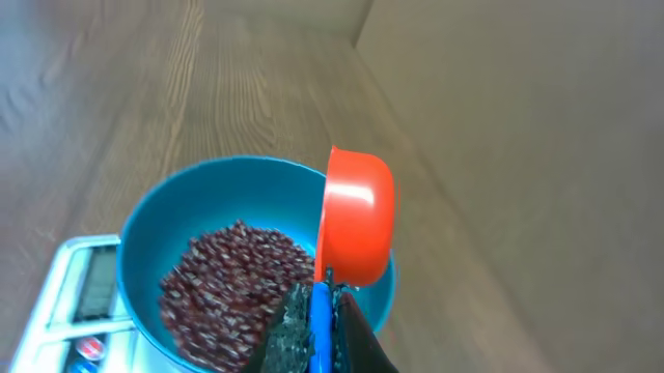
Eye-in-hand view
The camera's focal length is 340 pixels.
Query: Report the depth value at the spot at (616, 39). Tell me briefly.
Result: From where the picture was taken, the spot at (616, 39) is about 30.1cm away.
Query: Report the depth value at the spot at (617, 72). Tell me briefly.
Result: From where the picture was taken, the spot at (617, 72) is about 29.8cm away.
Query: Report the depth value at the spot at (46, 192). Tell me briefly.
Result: From where the picture was taken, the spot at (46, 192) is about 30.6cm away.
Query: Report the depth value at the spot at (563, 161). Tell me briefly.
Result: From where the picture was taken, the spot at (563, 161) is about 33.8cm away.
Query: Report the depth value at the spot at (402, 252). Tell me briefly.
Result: From where the picture was taken, the spot at (402, 252) is about 38.5cm away.
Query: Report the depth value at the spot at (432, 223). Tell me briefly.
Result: From where the picture was taken, the spot at (432, 223) is about 44.0cm away.
